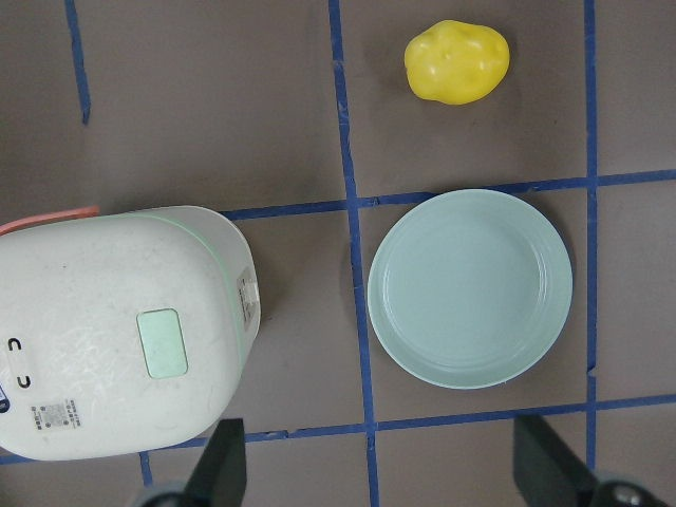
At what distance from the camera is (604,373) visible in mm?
520

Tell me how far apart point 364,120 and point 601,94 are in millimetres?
230

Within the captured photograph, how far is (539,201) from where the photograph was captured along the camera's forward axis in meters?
0.49

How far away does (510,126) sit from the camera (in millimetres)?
475

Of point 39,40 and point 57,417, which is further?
point 39,40

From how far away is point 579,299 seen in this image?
506 mm

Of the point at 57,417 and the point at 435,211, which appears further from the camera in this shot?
the point at 435,211

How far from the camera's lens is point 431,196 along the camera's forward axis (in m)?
0.49

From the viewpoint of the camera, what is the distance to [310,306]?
1.652 feet

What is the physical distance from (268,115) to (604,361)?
1.415 feet

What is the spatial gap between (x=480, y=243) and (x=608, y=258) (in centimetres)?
13.6

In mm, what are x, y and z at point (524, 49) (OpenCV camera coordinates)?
(171, -191, 463)

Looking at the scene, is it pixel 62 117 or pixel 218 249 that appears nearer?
pixel 218 249

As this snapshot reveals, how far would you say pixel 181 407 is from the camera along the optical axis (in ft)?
1.06

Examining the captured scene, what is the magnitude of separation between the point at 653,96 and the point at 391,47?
0.26 metres

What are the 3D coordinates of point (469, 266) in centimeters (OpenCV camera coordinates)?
(12.6, 1.7, 49.1)

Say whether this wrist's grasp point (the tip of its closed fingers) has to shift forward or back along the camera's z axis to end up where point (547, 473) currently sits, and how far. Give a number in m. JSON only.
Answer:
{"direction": "back", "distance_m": 0.046}

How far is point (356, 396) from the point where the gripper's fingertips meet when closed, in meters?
0.37

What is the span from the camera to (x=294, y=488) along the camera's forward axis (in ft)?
1.77

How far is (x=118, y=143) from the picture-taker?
1.551 feet

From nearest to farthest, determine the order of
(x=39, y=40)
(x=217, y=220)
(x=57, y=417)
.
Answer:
1. (x=57, y=417)
2. (x=217, y=220)
3. (x=39, y=40)

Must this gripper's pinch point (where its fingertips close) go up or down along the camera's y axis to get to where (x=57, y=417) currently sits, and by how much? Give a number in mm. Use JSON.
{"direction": "down", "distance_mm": 51}

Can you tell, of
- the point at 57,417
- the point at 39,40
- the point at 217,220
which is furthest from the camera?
the point at 39,40

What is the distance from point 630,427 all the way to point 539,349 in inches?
5.94

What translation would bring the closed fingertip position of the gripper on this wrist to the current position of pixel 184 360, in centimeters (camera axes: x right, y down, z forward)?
(-11.5, 1.2, 15.8)

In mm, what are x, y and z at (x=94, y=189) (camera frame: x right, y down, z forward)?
(-246, -60, 479)

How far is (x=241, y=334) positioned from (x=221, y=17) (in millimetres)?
298
